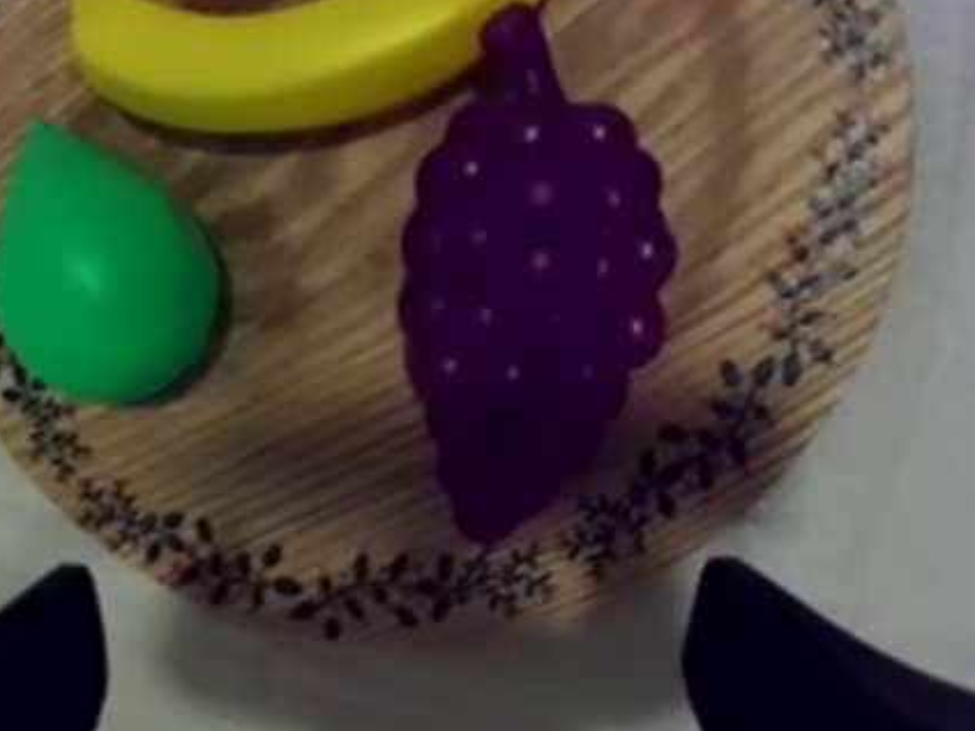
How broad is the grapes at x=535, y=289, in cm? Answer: 6.4 cm
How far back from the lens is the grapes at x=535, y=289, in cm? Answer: 20.6 cm
